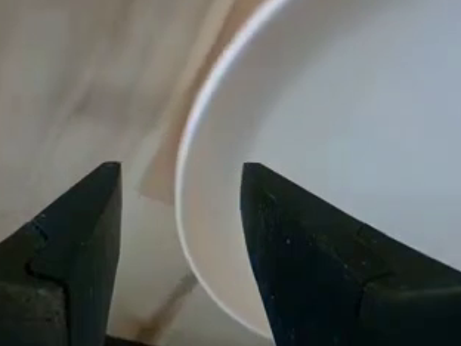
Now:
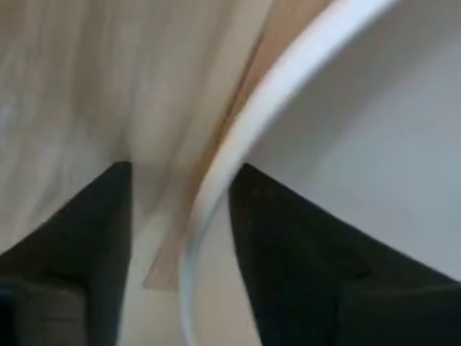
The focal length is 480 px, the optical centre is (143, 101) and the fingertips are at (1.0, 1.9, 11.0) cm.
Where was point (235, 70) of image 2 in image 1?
[217, 28]
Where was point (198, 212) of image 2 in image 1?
[191, 122]
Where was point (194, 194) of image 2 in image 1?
[187, 110]
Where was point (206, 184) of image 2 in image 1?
[197, 103]
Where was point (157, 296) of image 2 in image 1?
[154, 205]
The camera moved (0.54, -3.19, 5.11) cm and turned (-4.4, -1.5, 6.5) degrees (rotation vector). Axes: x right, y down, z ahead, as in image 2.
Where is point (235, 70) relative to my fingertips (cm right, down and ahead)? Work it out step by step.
Same point in image 1: (217, 28)
Lens distortion: small
Corrected for the turn = (217, 28) rotated by (4.4, 1.5, -6.5) degrees = (220, -19)
Disparity in y = -19 − 70 = -89 px
Pixels from centre = -19 − 101 = -120 px
Depth = (focal length × move down − pixels from centre × move ahead) ÷ disparity = (480 × (-3.19) − (-120) × 5.11) ÷ (-89) = (-1531.2 − (-613.2)) ÷ (-89) = -918 ÷ (-89) = 10.3 cm
Right of the camera = (x − centre x) × depth ÷ focal length = (235 − 143) × 10.3 ÷ 480 = 2.0 cm
Down from the camera = (y − centre y) × depth ÷ focal length = (70 − 101) × 10.3 ÷ 480 = -0.7 cm
Offset = (right, down, depth) − fingertips = (2.0, -0.7, 10.3) − (1.0, 1.9, 11.0) = (1.0, -2.6, -0.7) cm
Would closing now pinch that exact spot? no
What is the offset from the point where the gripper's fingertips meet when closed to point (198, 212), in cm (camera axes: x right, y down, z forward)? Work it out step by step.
Same point in image 1: (191, 122)
Lens distortion: small
Corrected for the turn = (191, 122) rotated by (4.4, 1.5, -6.5) degrees = (204, 79)
Disparity in y = 79 − 212 = -133 px
Pixels from centre = 79 − 101 = -22 px
Depth = (focal length × move down − pixels from centre × move ahead) ÷ disparity = (480 × (-3.19) − (-22) × 5.11) ÷ (-133) = (-1531.2 − (-112.42)) ÷ (-133) = -1418.78 ÷ (-133) = 10.7 cm
Right of the camera = (x − centre x) × depth ÷ focal length = (198 − 143) × 10.7 ÷ 480 = 1.2 cm
Down from the camera = (y − centre y) × depth ÷ focal length = (212 − 101) × 10.7 ÷ 480 = 2.5 cm
Offset = (right, down, depth) − fingertips = (1.2, 2.5, 10.7) − (1.0, 1.9, 11.0) = (0.2, 0.6, -0.3) cm
Would closing now pinch that exact spot? yes
